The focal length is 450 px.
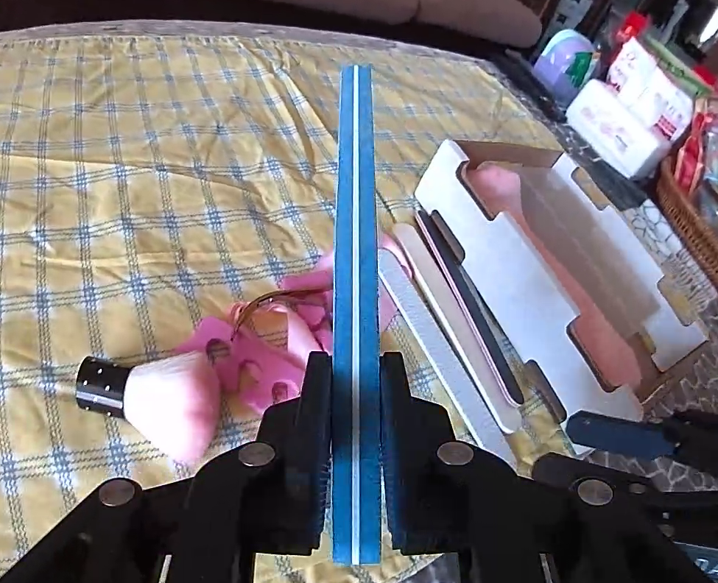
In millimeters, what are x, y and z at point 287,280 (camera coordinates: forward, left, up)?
(267, 42, 7)

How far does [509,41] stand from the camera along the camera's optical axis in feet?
4.22

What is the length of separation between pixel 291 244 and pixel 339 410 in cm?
20.1

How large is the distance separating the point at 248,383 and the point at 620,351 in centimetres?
26.3

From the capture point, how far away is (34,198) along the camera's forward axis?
0.759ft

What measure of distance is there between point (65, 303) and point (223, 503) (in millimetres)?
200

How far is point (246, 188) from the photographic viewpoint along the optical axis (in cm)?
31.0

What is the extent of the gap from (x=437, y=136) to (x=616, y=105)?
37.3 cm

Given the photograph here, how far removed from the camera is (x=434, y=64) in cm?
58.4

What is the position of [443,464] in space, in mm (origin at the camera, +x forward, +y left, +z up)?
(76, -15, -31)

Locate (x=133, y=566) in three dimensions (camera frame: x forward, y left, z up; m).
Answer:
(0.056, 0.035, -0.045)

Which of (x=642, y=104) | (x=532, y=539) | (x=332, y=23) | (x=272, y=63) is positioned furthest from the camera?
(x=332, y=23)

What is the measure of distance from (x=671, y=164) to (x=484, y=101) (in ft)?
1.16

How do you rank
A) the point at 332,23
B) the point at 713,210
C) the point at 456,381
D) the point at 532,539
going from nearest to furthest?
the point at 532,539 < the point at 456,381 < the point at 713,210 < the point at 332,23

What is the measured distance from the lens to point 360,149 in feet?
0.47

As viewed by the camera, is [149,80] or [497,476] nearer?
[497,476]

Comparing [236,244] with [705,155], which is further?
[705,155]

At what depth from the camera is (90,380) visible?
173mm

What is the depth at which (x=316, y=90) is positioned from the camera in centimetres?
41.9

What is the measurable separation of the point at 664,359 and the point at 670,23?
3.10 meters

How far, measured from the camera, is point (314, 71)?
43.8 cm

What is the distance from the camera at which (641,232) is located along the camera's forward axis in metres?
0.54
